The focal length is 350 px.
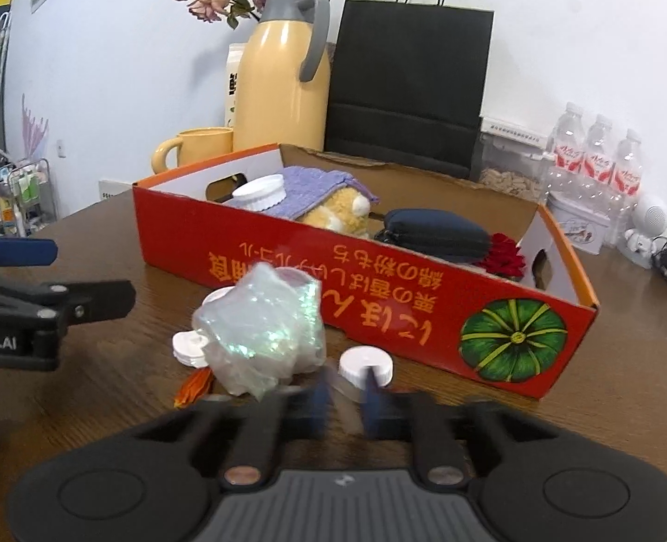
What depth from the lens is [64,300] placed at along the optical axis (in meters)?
0.100

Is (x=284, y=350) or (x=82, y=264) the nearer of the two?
(x=284, y=350)

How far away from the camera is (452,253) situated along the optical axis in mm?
206

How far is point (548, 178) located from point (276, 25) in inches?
18.30

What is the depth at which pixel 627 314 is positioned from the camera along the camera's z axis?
0.914 feet

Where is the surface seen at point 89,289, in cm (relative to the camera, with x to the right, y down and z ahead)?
(-10.0, 0.6, 11.6)

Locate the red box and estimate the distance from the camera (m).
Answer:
[302,247], 0.191 m

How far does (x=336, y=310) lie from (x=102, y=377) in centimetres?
14.6

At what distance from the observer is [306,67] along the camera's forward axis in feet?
1.272

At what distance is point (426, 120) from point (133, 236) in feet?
1.420

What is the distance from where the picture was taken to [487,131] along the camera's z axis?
0.411 m

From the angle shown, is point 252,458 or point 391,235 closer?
point 252,458

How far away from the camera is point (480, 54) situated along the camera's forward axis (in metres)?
0.399

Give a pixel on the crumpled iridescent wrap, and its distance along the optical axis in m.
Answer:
(262,329), 0.138 m

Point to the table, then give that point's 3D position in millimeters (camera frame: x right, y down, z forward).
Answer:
[624, 376], at (231, 79, 192)

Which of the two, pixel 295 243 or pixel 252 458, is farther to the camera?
pixel 295 243

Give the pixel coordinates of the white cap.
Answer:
[363, 364]

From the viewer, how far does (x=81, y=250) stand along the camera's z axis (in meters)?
0.284

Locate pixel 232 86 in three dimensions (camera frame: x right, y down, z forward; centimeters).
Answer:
(-17.4, -31.8, 51.4)

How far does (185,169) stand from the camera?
285 millimetres

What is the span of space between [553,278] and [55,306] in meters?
0.286
